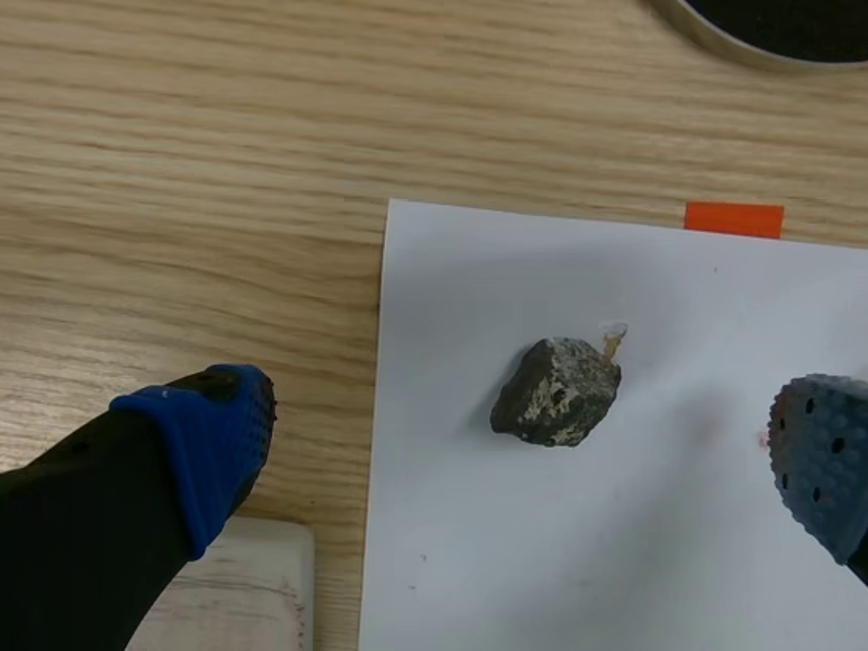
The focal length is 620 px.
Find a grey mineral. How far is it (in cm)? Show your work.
Position in the image: (560, 392)
Opposite edges: (514, 376), (605, 413)
Size in the image = √((605 - 514)² + (413 - 376)²) = 98 px
Real size ≈ 2.0 cm
Depth = focal length · real size / size in the image = 620 · 2.0 / 98 = 12.7 cm
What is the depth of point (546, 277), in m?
0.131
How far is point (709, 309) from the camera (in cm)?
13.1
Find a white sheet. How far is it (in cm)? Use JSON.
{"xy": [620, 593], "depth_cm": 15.5}
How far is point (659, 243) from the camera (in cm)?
12.7
